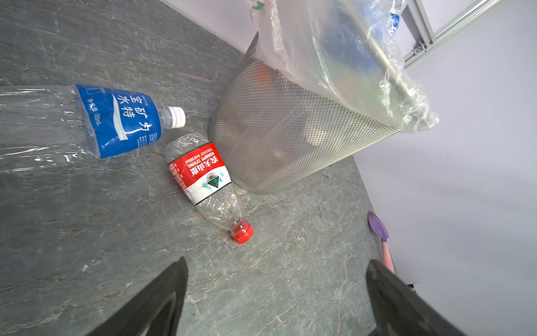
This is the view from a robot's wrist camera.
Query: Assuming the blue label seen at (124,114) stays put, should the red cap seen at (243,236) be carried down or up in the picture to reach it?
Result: up
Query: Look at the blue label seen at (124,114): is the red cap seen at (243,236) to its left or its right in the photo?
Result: right
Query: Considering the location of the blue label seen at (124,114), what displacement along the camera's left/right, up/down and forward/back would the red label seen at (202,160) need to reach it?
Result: left by 78 mm, up by 50 mm, back by 43 mm
